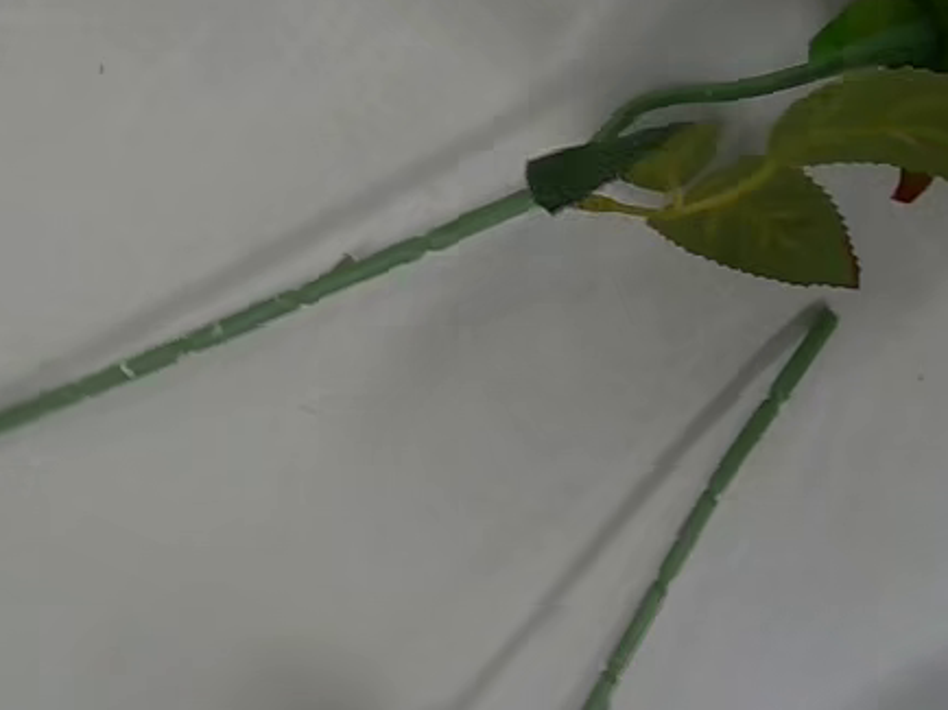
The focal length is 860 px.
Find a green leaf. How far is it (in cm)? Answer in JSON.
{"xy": [752, 217], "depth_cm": 19.7}
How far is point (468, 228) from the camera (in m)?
0.222
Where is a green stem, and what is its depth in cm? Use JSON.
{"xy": [597, 706], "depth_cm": 30.2}
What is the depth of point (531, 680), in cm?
29.4
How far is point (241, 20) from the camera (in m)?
0.195
